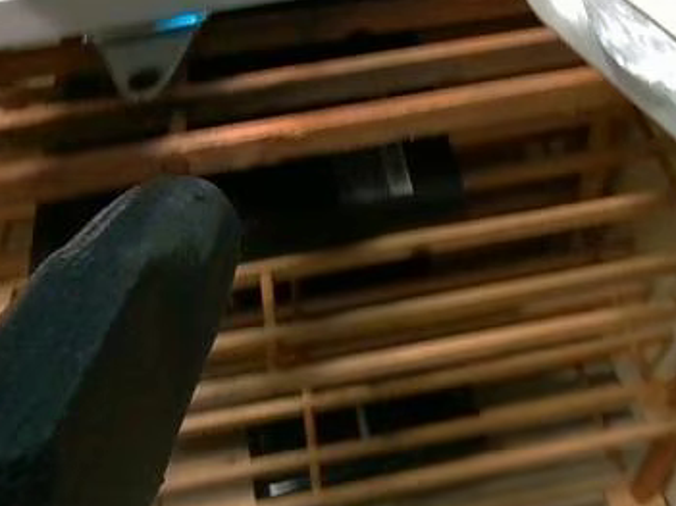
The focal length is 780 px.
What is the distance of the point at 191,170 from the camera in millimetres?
314

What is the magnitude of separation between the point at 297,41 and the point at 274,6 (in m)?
0.02

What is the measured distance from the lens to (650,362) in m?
0.64

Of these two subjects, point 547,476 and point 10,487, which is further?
point 547,476

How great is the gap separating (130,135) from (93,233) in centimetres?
23.6

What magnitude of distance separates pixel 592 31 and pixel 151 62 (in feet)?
0.58

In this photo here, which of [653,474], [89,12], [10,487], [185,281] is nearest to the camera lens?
[10,487]

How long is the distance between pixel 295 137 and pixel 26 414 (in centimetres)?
25.0

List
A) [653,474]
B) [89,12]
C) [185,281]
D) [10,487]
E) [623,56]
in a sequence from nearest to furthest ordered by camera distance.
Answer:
[10,487], [185,281], [623,56], [89,12], [653,474]

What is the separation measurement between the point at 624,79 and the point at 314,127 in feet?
0.46

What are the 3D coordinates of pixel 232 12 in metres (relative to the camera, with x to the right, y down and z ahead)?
(-0.043, -0.098, 0.313)

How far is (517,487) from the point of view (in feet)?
2.84

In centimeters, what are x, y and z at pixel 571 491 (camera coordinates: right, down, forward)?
(25.3, 25.8, 85.8)

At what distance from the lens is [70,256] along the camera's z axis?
7.7 centimetres

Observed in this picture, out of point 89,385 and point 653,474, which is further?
point 653,474

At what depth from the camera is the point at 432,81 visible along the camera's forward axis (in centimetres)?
29.5

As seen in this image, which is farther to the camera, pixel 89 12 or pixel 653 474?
pixel 653 474

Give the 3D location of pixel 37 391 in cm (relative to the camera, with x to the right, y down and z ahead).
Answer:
(-2.2, 1.0, 6.2)

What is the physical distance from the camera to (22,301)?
0.07 meters

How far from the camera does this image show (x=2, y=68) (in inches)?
12.59

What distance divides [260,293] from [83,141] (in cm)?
19.0

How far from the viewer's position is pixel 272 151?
0.31 metres

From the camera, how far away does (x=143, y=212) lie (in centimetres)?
8.6
